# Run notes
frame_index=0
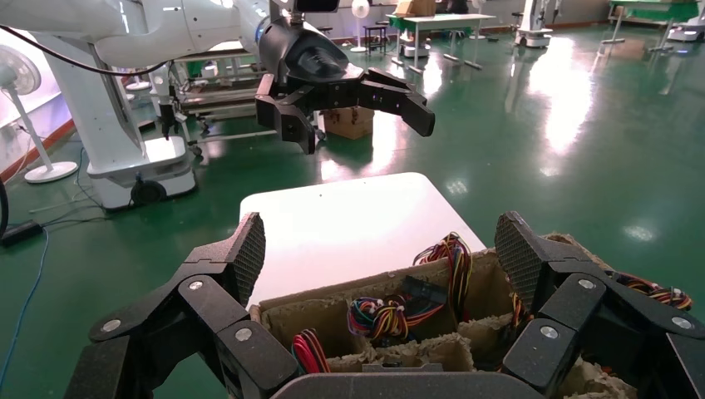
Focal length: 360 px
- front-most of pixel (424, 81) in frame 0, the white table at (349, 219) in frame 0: white table at (349, 219) in frame 0
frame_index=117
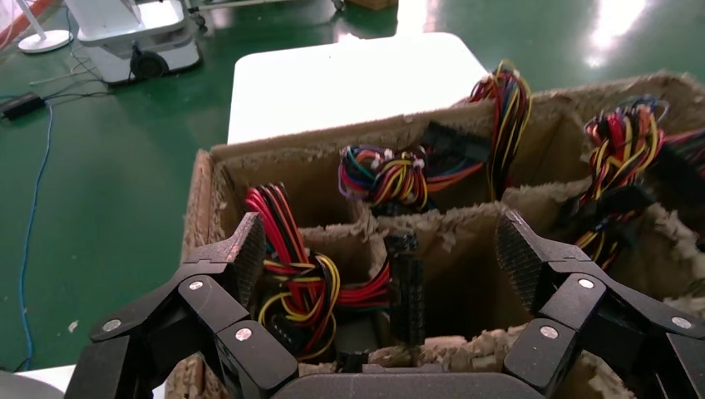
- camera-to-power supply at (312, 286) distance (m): 0.2
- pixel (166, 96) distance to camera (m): 2.0
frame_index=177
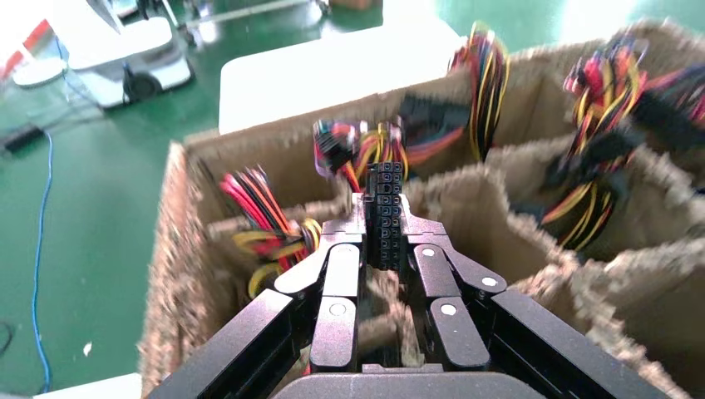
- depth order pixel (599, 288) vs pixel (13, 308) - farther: pixel (13, 308)
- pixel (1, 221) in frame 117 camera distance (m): 1.5
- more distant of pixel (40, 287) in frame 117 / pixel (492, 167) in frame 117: pixel (40, 287) in frame 117
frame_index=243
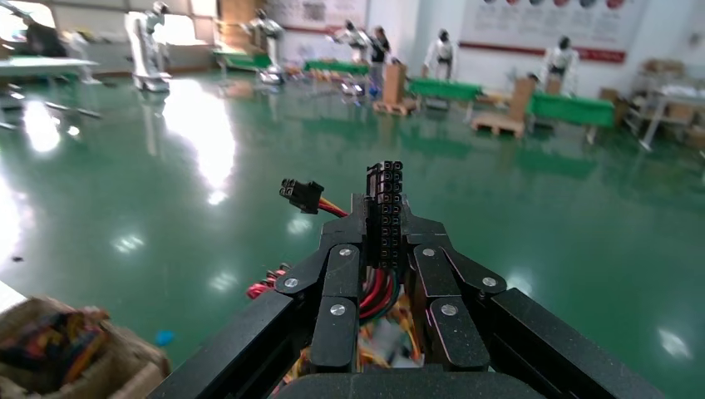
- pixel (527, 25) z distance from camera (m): 6.0
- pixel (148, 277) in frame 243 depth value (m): 2.0
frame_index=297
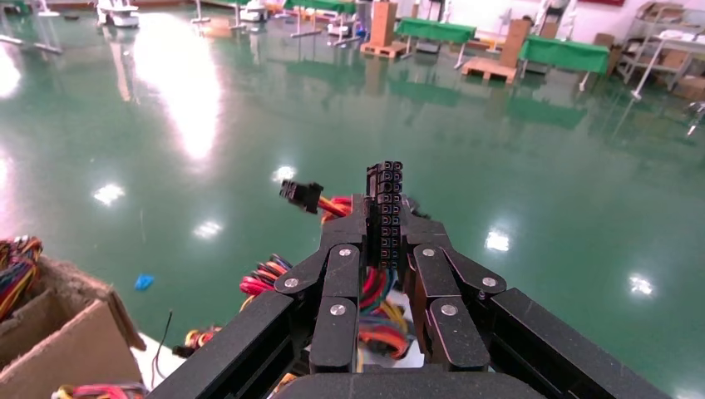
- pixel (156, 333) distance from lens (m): 1.4
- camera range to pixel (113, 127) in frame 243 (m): 4.0
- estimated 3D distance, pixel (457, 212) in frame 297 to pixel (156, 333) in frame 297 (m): 1.8
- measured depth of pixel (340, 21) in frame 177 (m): 2.5
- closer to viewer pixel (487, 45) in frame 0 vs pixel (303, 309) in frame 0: pixel (303, 309) in frame 0
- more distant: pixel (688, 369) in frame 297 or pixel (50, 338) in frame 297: pixel (688, 369) in frame 297
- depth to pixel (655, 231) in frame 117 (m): 0.2
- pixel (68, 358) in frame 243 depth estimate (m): 0.4
